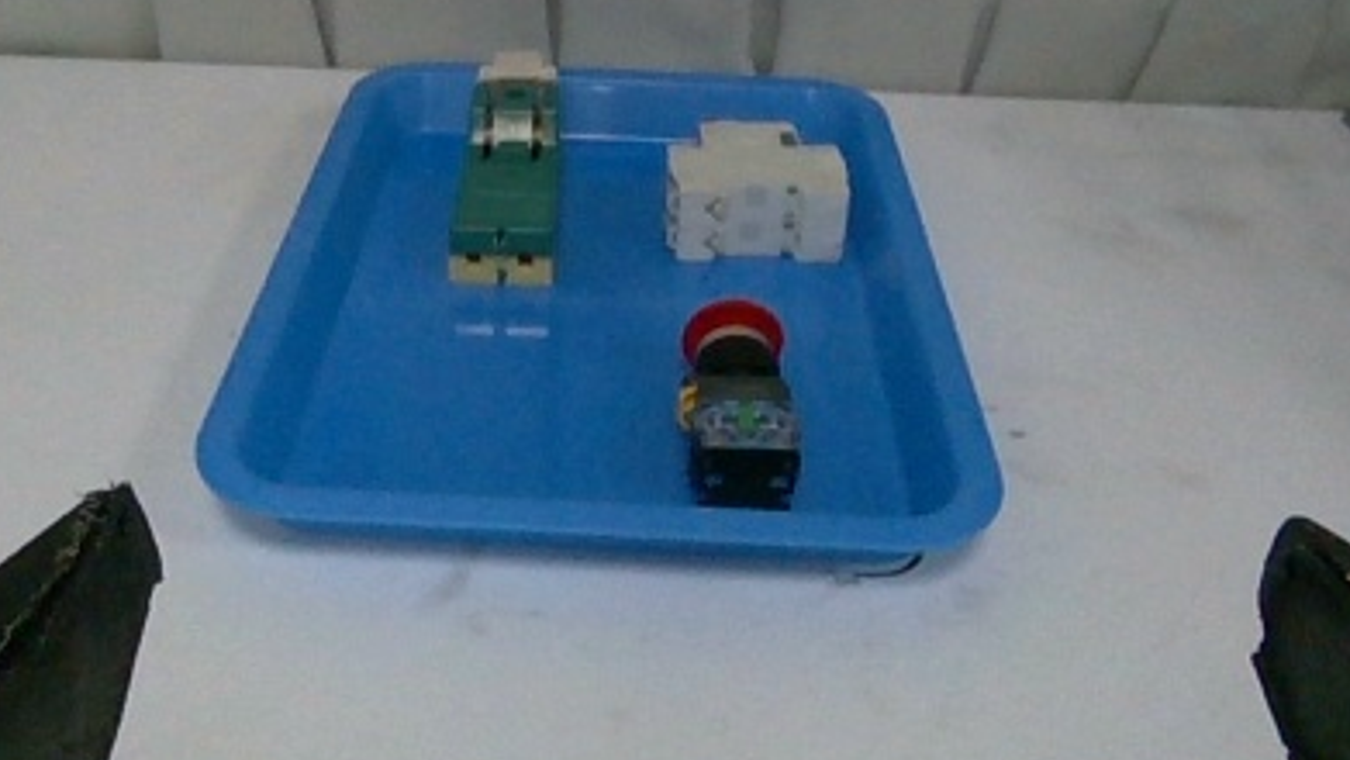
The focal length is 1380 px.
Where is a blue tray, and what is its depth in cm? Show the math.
Location: (391, 402)
Opposite edges: (268, 285), (957, 333)
Size in the image = √((957 - 268)² + (333 - 285)²) = 691 px
True size ≈ 26.1 cm
Distance from the camera = focal length · true size / size in the image = 1380 · 26.1 / 691 = 52.1 cm
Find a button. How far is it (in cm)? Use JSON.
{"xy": [740, 402], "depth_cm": 46.8}
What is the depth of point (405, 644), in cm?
42.6
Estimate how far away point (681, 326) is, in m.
0.559
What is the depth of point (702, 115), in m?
0.685
